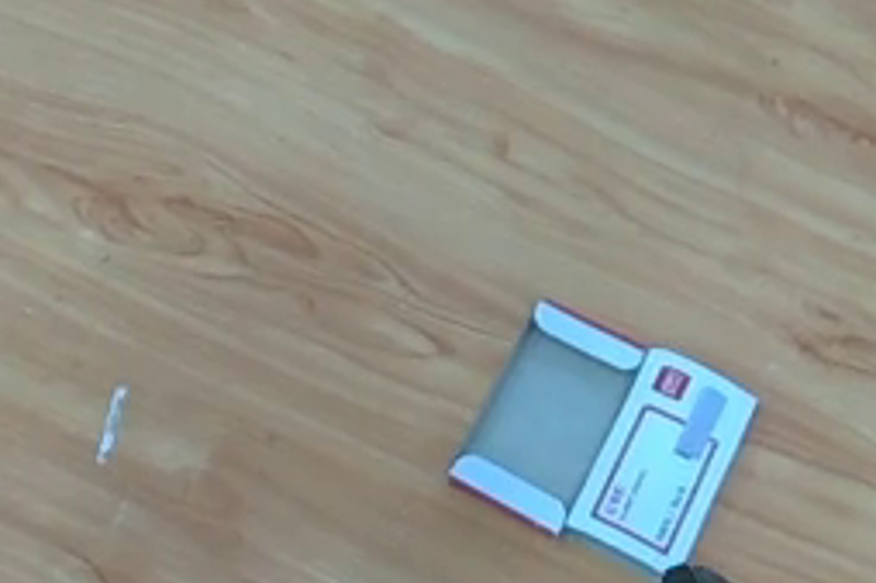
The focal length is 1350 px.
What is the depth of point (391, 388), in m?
0.437
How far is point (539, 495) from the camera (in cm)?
41.8
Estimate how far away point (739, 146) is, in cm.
47.6
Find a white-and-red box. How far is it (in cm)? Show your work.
Location: (608, 439)
Endpoints: (498, 390), (718, 491)
Size in pixels = √((718 - 498)² + (491 - 390)²) = 242 px
Actual size ≈ 7.6 cm
Distance from the camera = focal length · actual size / size in pixels = 1350 · 7.6 / 242 = 42.4 cm
